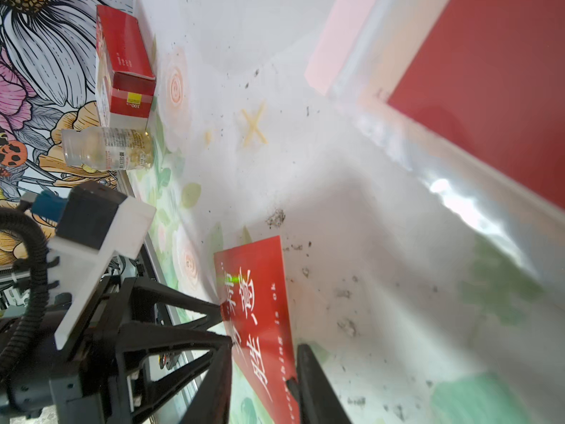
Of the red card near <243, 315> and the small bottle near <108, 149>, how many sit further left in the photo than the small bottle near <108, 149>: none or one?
None
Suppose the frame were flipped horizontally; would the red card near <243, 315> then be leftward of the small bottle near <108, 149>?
Yes
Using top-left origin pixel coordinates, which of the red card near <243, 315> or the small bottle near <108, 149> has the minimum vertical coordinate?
The small bottle
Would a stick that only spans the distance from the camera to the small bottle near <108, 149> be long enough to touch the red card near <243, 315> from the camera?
Yes
